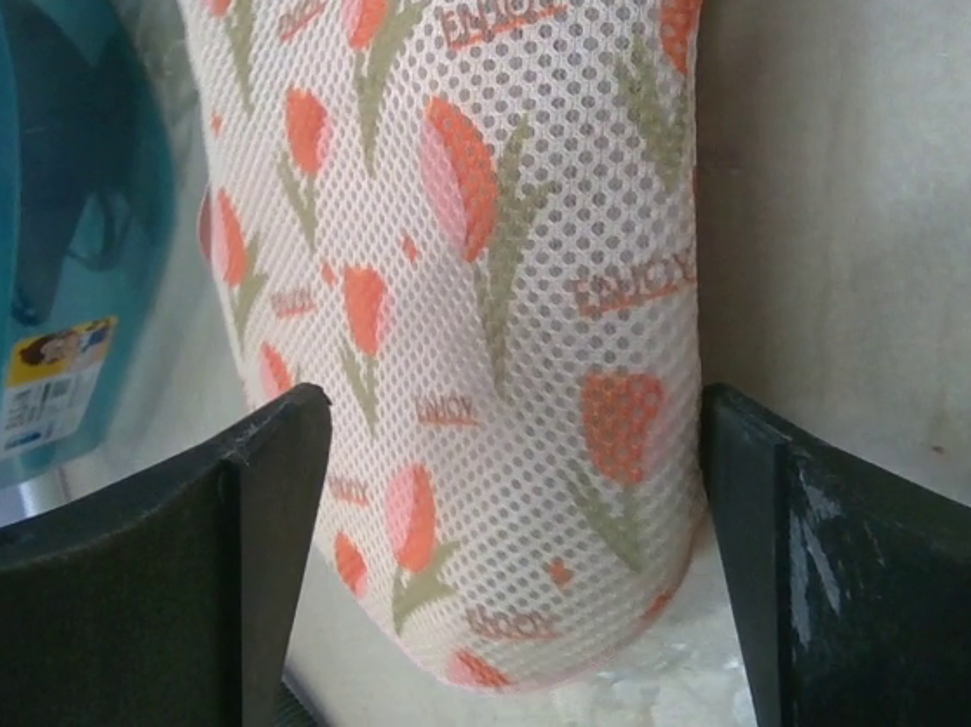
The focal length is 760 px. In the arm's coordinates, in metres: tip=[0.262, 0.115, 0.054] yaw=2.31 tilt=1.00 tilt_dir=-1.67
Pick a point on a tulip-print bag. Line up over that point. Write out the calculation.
Tulip-print bag: pixel (442, 39)
Going straight down, the gripper lands at: (512, 399)
Gap right in the image ≈ -0.005 m
Gap up in the image ≈ 0.067 m
Image right, in the arm's axes = (cos(yaw), sin(yaw)) = (cos(2.31), sin(2.31)) = (-0.674, 0.739)
Image up, in the arm's axes = (-sin(yaw), cos(yaw)) = (-0.739, -0.674)
Move = gap right * image right + gap up * image up = -0.005 * (-0.674, 0.739) + 0.067 * (-0.739, -0.674) = (-0.046, -0.049) m
Goal = tip + move = (0.262, 0.115) + (-0.046, -0.049) = (0.216, 0.066) m
Distance to move = sqrt((-0.046)^2 + (-0.049)^2) = 0.067 m
Lined up before the move (within 0.02 m)? 0.067 >= 0.02, so no
